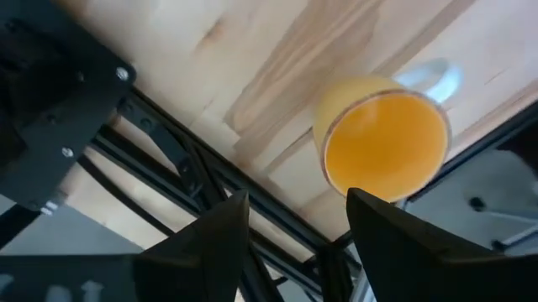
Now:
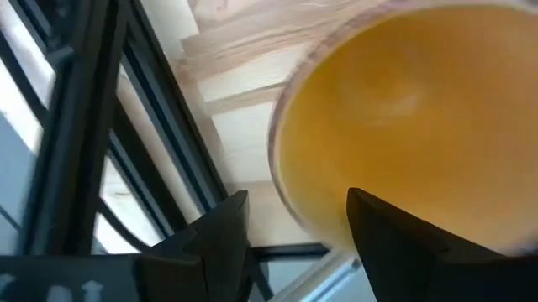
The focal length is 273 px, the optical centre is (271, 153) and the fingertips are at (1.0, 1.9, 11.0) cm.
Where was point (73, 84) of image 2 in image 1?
[209, 199]
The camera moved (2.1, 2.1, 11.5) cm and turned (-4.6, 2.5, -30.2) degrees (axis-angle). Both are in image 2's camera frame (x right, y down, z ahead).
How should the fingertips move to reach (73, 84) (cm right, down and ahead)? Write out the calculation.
Same point in image 1: (209, 199)
Lens distortion: small
With the camera's turn undone = (209, 199) rotated by (4.6, -2.5, 30.2) degrees = (188, 138)
Shift in x = 188 - 73 = 115 px
Pixels from centre = 188 - 271 = -83 px
Depth = (focal length * move right - pixels from centre * move ahead) / shift = (273 * 2.1 - (-83) * 11.5) / 115 = (573.3 - (-954.5)) / 115 = 1527.8 / 115 = 13.3 cm
Right of the camera ≈ -9.8 cm
Down from the camera ≈ -3.4 cm
Offset = (right, down, depth) - fingertips = (-9.8, -3.4, 13.3) - (1.0, 1.9, 11.0) = (-10.8, -5.3, 2.3) cm
Would closing now pinch that exact spot? no
